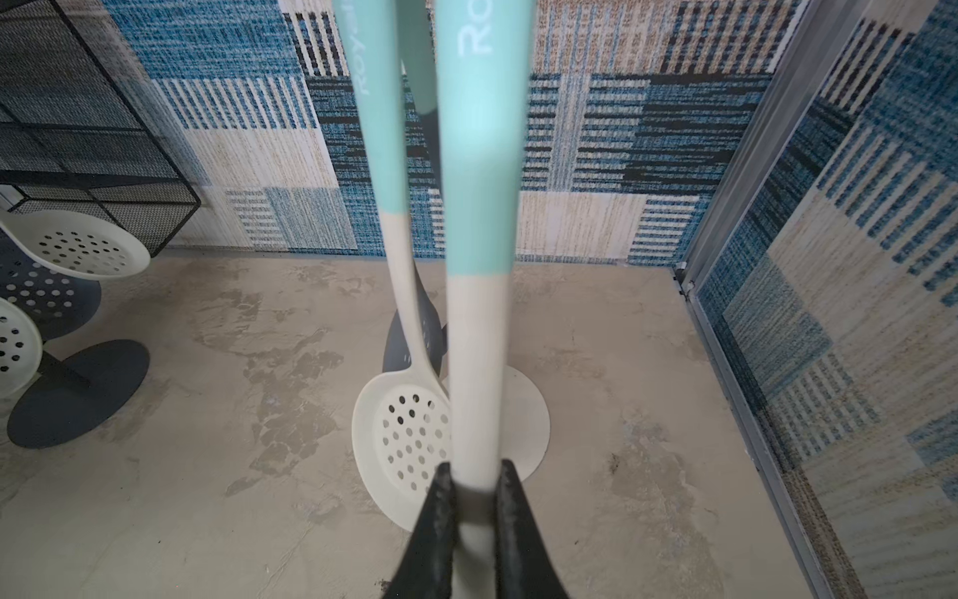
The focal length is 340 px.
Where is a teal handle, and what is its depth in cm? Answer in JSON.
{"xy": [484, 30], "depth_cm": 5.6}
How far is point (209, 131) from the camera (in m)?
0.488
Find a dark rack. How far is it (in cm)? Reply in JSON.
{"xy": [85, 158], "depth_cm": 52.6}
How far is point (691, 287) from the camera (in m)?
0.550
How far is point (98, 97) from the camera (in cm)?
46.3
